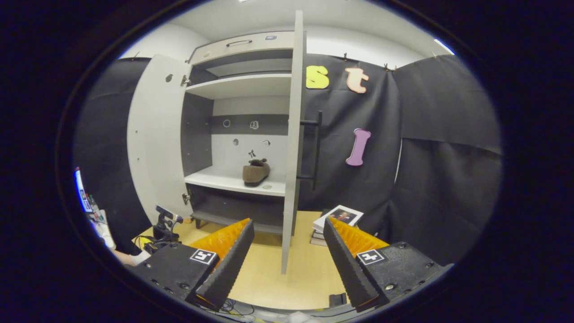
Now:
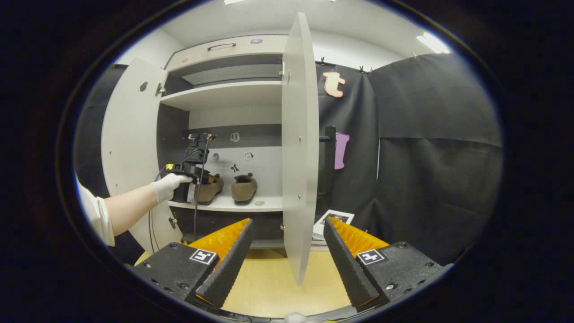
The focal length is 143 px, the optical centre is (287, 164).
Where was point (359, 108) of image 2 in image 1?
[383, 106]
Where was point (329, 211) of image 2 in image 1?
[339, 207]
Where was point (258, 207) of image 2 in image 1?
[265, 190]
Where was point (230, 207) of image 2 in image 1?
[240, 188]
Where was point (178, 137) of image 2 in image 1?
[202, 123]
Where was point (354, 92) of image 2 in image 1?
[377, 89]
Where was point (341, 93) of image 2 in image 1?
[363, 89]
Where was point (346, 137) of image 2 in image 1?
[367, 134]
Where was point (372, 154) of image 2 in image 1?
[392, 154]
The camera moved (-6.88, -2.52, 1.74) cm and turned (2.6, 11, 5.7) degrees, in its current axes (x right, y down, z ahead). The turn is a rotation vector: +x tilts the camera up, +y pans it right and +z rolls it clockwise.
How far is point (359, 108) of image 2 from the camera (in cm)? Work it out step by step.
Match in image 1: (383, 106)
Lens distortion: too large to triangulate
Depth: about 94.8 cm
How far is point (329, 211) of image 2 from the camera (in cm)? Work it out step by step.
Match in image 1: (339, 207)
Lens distortion: too large to triangulate
Depth: about 81.2 cm
